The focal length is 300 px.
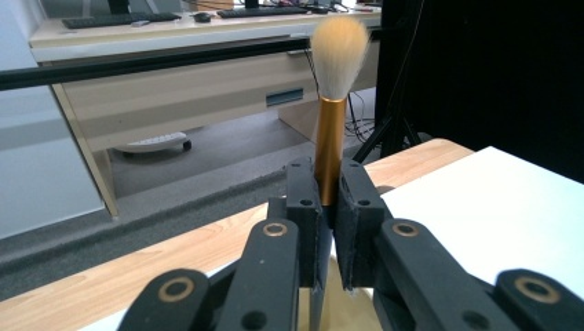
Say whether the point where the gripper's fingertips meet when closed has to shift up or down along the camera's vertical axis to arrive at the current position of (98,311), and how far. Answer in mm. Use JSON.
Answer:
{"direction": "down", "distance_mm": 145}

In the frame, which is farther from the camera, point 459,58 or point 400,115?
point 400,115

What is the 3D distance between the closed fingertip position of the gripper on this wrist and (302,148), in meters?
1.715

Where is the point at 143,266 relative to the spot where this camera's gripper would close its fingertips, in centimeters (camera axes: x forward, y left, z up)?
(24.6, 18.9, -11.5)

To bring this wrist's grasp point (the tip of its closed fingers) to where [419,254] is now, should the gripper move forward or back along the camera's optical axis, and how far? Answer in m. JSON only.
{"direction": "back", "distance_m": 0.052}

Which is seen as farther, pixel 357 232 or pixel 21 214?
pixel 21 214

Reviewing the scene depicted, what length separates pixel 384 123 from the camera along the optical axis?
1491 mm

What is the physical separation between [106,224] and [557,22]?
1.819 meters

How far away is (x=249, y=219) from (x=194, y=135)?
5.505 feet

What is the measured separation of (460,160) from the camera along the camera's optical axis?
20.58 inches

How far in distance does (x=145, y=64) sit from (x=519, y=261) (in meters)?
0.931

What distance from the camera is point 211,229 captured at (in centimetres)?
41.3

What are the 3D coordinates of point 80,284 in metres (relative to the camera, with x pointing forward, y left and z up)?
(0.340, 0.243, -0.136)

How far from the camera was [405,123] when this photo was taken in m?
1.483

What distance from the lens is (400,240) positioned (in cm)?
6.6

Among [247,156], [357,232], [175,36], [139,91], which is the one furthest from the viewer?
[247,156]

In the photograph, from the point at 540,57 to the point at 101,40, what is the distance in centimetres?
149.4

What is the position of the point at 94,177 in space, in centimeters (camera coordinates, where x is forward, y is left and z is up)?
(121.2, 80.9, -4.7)

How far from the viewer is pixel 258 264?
0.060 meters

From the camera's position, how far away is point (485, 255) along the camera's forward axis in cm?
34.5

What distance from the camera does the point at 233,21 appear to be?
1.260m

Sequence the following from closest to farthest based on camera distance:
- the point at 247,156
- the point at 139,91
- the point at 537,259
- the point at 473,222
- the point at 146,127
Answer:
the point at 537,259 → the point at 473,222 → the point at 139,91 → the point at 146,127 → the point at 247,156

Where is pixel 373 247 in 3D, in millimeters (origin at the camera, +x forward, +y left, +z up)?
(77, -21, -21)

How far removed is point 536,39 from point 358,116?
107.7cm

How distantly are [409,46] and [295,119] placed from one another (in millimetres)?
878

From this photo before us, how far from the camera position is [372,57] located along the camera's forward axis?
164.0cm

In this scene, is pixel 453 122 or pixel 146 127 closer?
pixel 146 127
